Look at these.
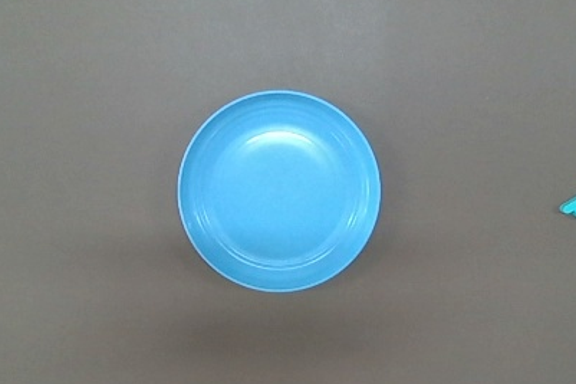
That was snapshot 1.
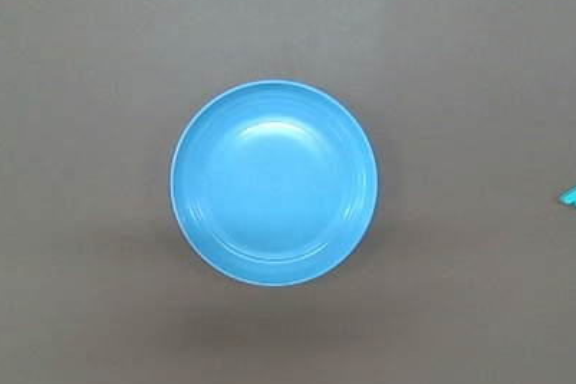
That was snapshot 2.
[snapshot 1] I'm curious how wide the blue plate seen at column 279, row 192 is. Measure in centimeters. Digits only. 19.9
